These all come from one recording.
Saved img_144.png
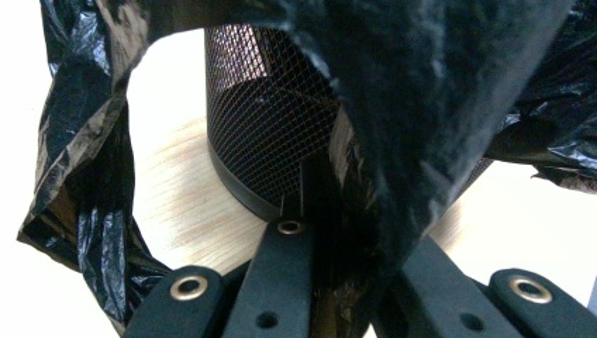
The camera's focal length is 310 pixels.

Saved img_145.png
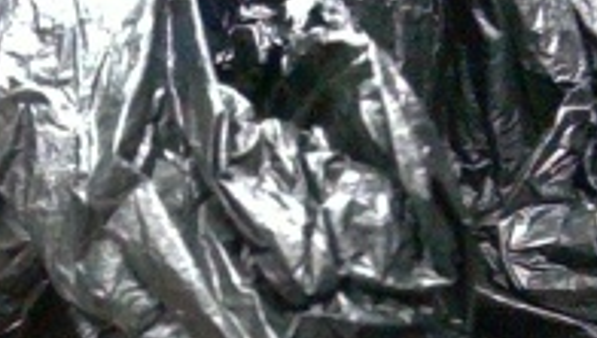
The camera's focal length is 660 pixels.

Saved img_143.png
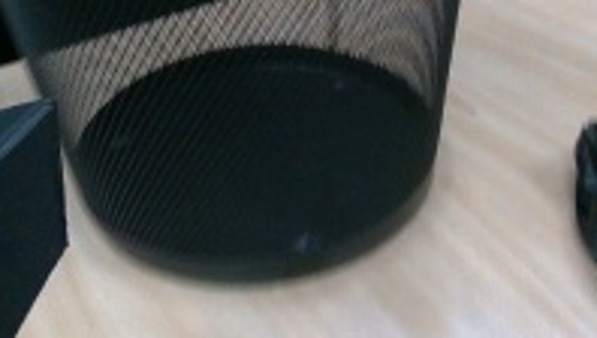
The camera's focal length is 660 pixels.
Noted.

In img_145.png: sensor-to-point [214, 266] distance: 7.0 cm
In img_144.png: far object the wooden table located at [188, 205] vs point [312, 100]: The wooden table located at [188, 205]
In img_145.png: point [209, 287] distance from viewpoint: 6.8 cm
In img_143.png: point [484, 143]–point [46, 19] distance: 23.7 cm
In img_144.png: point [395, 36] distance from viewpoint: 3.7 cm
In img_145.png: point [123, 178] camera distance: 7.3 cm
